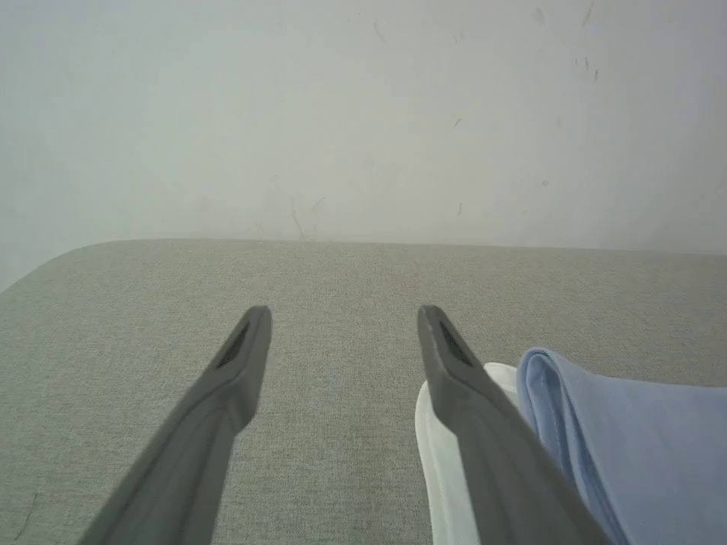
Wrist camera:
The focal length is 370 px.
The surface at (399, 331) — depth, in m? 0.292 m
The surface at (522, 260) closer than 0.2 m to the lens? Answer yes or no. no
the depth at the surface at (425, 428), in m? 0.213 m
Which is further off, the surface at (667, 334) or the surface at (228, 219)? the surface at (228, 219)
